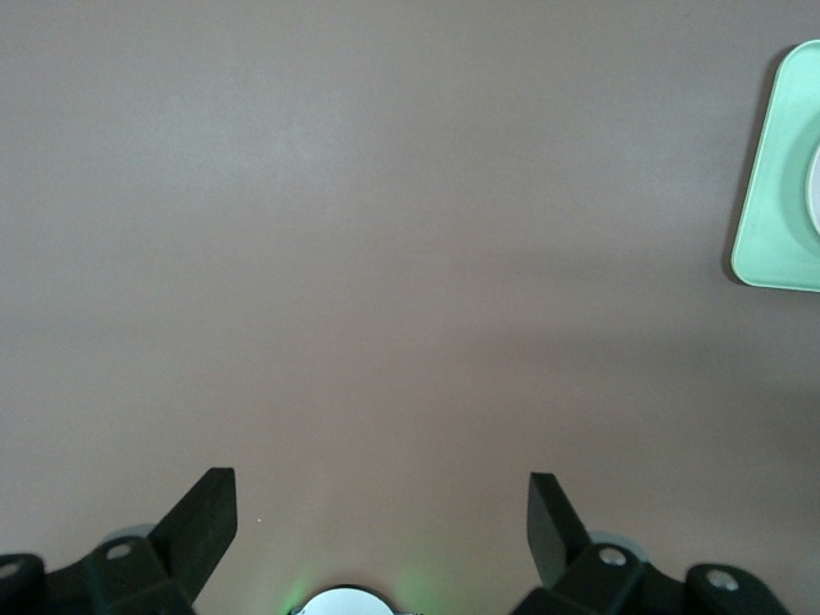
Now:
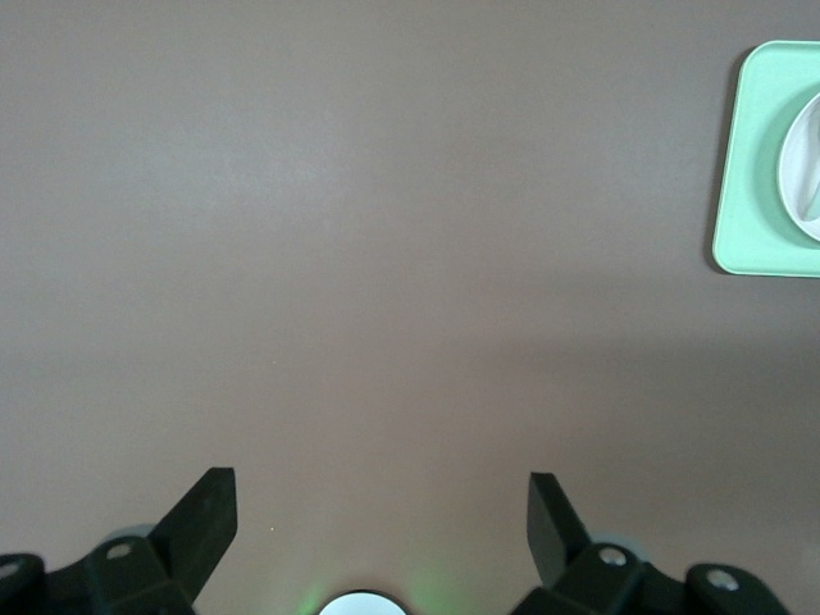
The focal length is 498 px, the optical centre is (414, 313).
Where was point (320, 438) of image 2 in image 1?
[313, 432]
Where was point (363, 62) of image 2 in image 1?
[376, 38]
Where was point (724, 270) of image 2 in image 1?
[742, 281]
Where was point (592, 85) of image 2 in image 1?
[619, 77]
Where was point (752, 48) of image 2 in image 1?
[793, 46]
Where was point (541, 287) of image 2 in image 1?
[550, 289]
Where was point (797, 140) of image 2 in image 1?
out of view
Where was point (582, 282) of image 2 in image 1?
[593, 285]
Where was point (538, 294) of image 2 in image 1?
[547, 295]
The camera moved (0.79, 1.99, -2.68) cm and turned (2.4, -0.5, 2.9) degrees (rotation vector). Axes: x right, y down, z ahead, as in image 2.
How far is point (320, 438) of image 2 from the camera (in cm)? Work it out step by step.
Match in image 1: (313, 432)
Lens distortion: small
Corrected for the turn = (313, 432) rotated by (-2.4, 0.5, -2.9) degrees = (323, 459)
Shift in y = 459 - 438 = 21 px
Pixels from centre = 459 - 313 = 146 px
Depth = (focal length * move down - pixels from centre * move ahead) / shift = (498 * 1.99 - 146 * (-2.68)) / 21 = (991.02 - (-391.28)) / 21 = 1382.3 / 21 = 65.8 cm
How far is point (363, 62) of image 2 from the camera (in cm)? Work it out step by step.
Match in image 1: (376, 38)
Lens distortion: small
Corrected for the turn = (376, 38) rotated by (-2.4, 0.5, -2.9) degrees = (368, 67)
Shift in x = 368 - 363 = 5 px, too small to triangulate
Depth ≈ 58.1 cm
